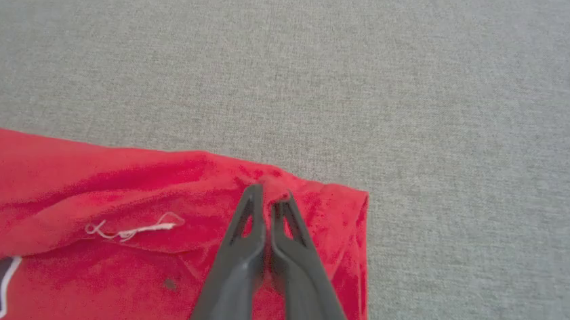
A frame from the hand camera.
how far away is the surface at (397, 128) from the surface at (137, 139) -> 13.6 centimeters.
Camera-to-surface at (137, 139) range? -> 16.9 centimeters.
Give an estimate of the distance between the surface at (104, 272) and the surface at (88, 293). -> 1.0 centimeters.
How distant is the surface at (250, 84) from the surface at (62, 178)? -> 10.8 centimeters.
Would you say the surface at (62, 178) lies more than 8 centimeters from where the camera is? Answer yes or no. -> Yes.
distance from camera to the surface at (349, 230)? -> 13.2 centimeters.
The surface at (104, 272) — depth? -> 12.9 centimeters.
